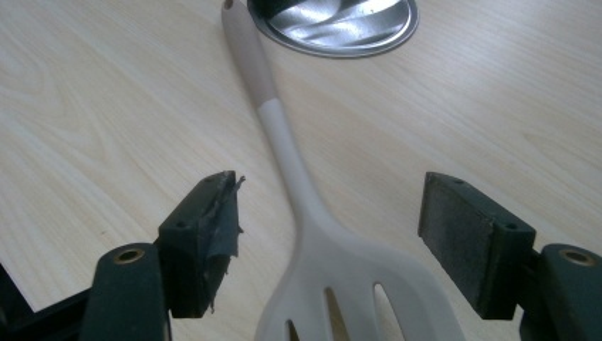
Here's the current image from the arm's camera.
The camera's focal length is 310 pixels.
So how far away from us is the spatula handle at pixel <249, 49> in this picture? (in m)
Maybe 0.22 m.

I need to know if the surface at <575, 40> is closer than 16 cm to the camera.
No.

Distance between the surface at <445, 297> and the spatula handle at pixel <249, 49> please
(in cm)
I get 20 cm.

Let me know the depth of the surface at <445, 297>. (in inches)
Approximately 6 in.

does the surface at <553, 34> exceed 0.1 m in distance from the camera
Yes.

